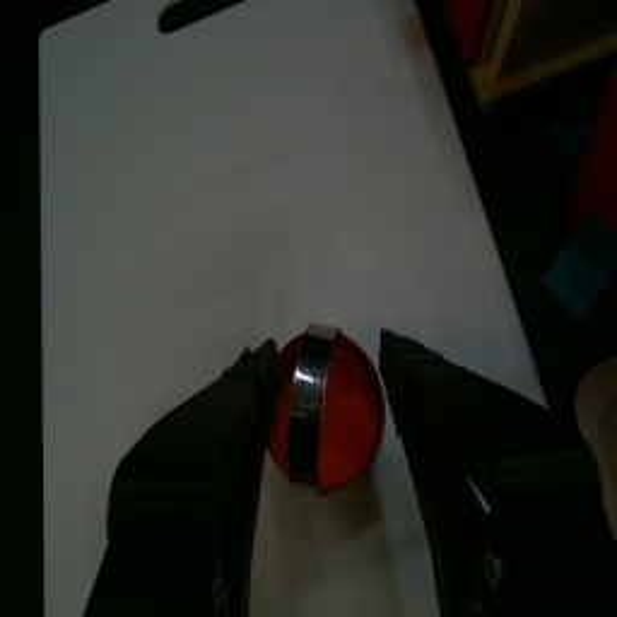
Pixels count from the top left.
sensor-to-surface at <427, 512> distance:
107 millimetres.
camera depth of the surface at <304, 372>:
135 millimetres.
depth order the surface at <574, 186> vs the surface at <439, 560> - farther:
The surface at <574, 186>.
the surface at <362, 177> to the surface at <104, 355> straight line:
172 millimetres.
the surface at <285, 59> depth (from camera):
251 millimetres.
